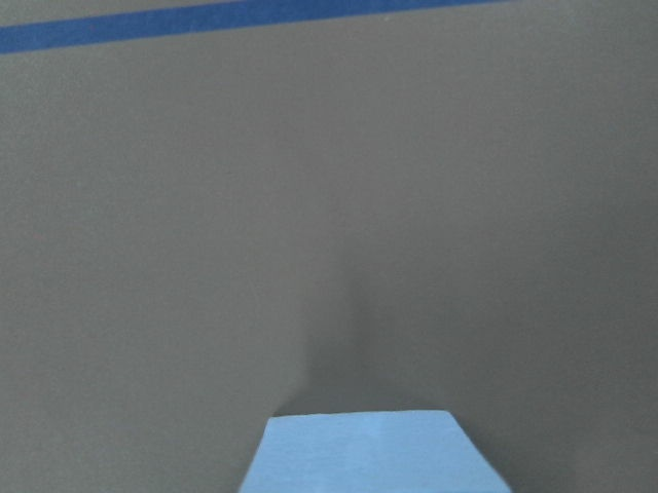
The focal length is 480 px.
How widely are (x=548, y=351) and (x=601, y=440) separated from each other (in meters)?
0.036

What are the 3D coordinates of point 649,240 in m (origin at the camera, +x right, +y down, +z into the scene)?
(0.112, -0.003, 0.166)

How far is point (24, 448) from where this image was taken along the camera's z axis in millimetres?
167

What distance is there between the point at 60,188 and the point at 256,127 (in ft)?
0.240

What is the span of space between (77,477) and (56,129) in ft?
0.404

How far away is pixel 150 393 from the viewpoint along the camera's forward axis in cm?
16.7

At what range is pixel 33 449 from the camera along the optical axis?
0.167 m

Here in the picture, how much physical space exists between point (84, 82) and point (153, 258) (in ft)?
0.224

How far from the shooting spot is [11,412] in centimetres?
16.7

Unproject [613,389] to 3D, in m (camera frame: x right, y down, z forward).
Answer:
(0.099, 0.049, 0.165)

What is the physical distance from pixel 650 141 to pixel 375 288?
0.360ft

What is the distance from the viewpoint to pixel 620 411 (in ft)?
0.540

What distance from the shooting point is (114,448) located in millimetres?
167

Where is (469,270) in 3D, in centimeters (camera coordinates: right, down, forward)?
(4.9, 0.8, 16.7)

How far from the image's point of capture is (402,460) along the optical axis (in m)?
0.127

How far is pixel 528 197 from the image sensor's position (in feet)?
0.550

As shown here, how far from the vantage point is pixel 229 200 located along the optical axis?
0.169 metres

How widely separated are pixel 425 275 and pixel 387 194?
0.103 feet
